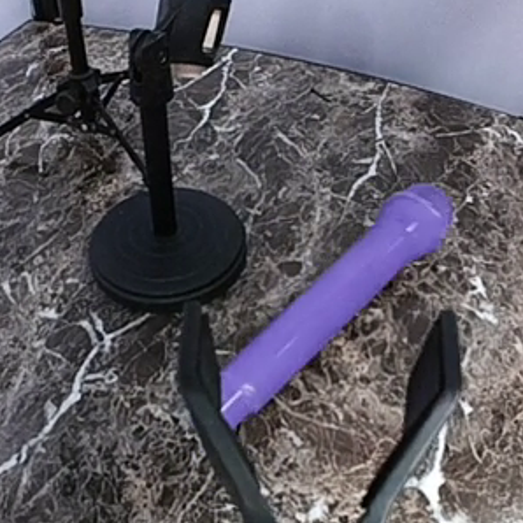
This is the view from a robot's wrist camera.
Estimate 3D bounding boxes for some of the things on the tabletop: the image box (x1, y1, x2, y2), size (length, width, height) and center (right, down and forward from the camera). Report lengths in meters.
1. purple plastic rod: [221, 184, 453, 428], [0.210, 0.040, 0.047], [0.050, 0.023, 0.371] m

